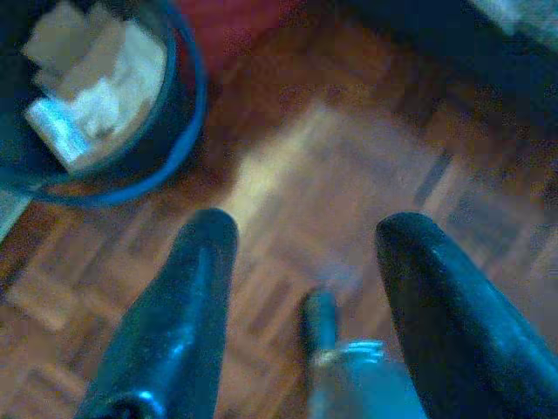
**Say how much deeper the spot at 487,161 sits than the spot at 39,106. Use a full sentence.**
The depth offset of the spot at 487,161 relative to the spot at 39,106 is 133 mm.

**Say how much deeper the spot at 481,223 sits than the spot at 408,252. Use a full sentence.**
The depth offset of the spot at 481,223 relative to the spot at 408,252 is 565 mm.

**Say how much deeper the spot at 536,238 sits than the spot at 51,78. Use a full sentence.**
The depth offset of the spot at 536,238 relative to the spot at 51,78 is 107 mm.

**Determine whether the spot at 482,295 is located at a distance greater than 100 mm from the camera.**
no

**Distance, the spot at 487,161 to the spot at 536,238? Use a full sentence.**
The distance of the spot at 487,161 from the spot at 536,238 is about 170 mm.

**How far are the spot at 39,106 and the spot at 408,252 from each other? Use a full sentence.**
Taking depth into account, the spot at 39,106 and the spot at 408,252 are 610 mm apart.

